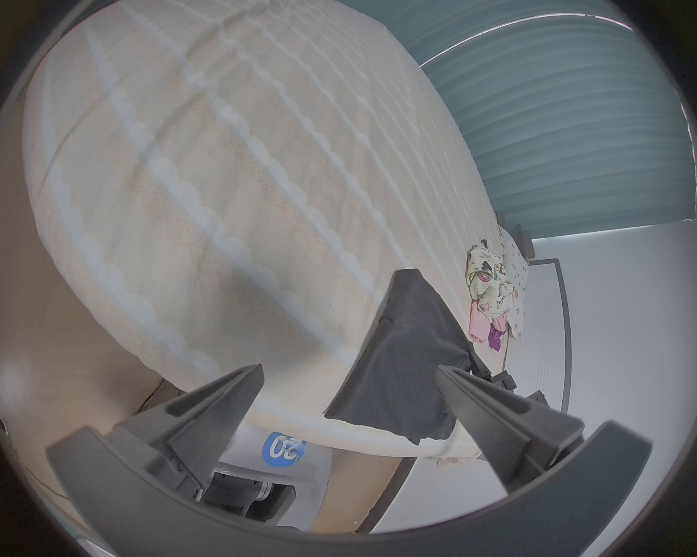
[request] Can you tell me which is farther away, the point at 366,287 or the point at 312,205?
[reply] the point at 366,287
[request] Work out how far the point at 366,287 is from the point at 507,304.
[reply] 0.516m
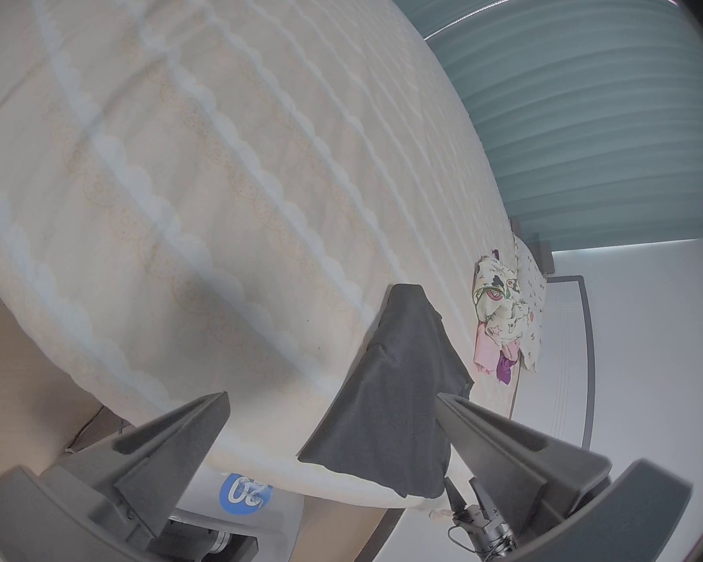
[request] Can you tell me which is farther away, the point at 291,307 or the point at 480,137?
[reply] the point at 480,137
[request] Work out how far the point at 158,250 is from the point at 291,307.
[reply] 0.094m
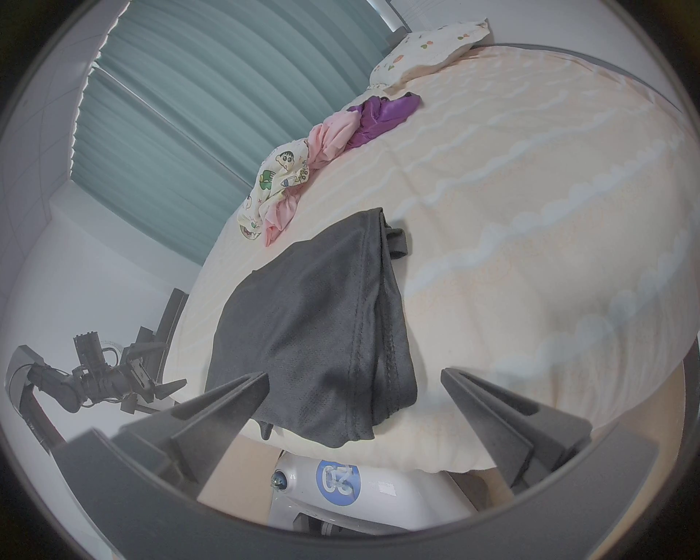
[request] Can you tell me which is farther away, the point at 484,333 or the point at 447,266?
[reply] the point at 447,266
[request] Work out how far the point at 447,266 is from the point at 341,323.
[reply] 0.085m
